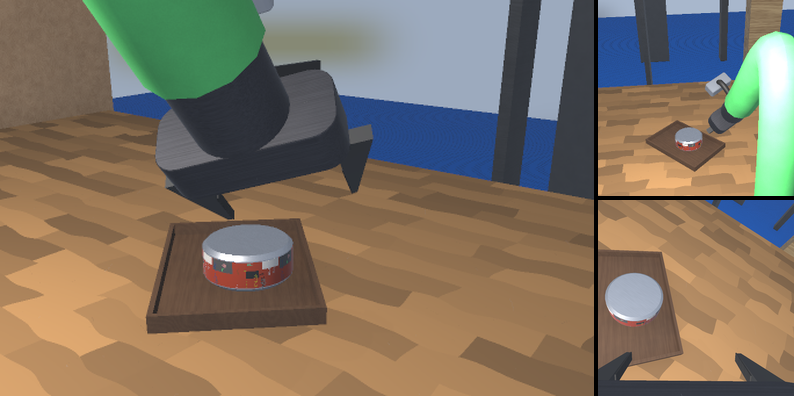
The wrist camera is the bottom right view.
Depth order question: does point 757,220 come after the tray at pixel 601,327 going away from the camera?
Yep

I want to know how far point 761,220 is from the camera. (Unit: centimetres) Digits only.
217.2

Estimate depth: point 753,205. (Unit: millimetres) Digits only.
2343

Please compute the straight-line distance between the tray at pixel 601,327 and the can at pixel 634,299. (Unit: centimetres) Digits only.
6.5

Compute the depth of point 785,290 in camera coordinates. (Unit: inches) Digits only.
16.1

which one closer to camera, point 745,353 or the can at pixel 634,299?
can at pixel 634,299

